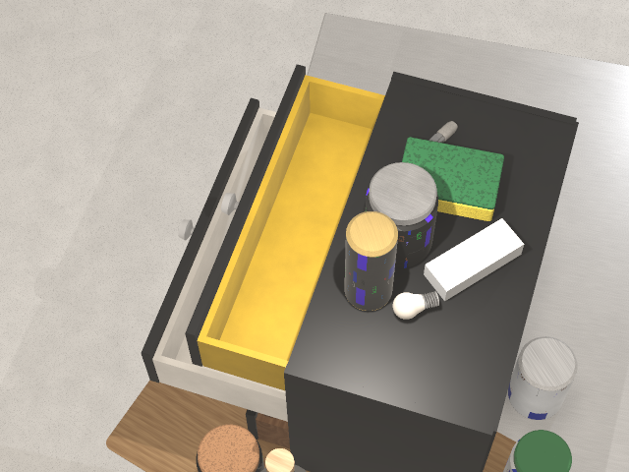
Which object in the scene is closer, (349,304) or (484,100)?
(349,304)

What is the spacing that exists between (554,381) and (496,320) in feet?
0.733

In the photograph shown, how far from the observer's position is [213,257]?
5.141 feet

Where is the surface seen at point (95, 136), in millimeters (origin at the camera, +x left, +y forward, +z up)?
(485, 2677, 221)

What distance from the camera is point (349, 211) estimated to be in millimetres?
1391

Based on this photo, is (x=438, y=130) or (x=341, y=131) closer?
(x=438, y=130)

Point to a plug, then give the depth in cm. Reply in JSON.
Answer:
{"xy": [444, 132], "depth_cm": 142.9}

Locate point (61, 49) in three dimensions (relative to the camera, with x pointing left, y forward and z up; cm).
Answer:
(58.6, 279.6, 43.1)

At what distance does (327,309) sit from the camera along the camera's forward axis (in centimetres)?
133.1

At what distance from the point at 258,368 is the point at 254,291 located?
0.125 meters

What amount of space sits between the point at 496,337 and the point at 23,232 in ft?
4.903

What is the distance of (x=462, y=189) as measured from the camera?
1.366m

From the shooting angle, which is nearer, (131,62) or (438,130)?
(438,130)

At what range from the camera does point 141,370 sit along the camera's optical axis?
7.883 ft

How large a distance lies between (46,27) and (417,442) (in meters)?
1.808

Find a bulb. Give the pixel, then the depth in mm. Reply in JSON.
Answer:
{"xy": [414, 304], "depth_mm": 1304}

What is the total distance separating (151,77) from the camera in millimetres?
2755

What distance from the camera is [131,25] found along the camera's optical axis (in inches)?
111.37

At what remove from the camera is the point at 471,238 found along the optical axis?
1345 mm
